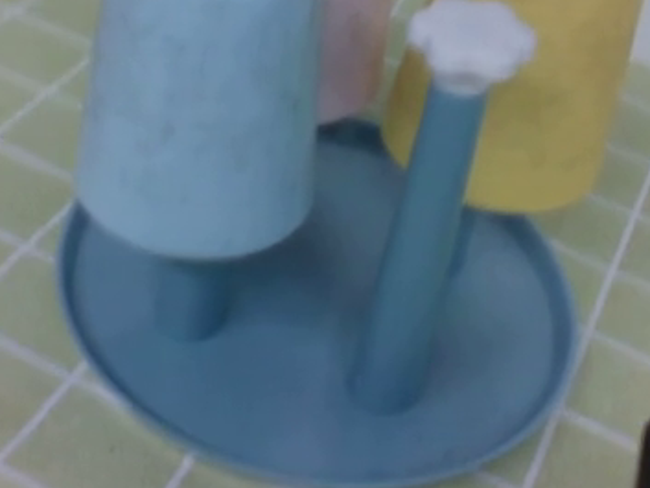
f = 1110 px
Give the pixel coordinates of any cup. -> (197, 70)
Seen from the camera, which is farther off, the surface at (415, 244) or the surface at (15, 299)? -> The more distant is the surface at (15, 299).
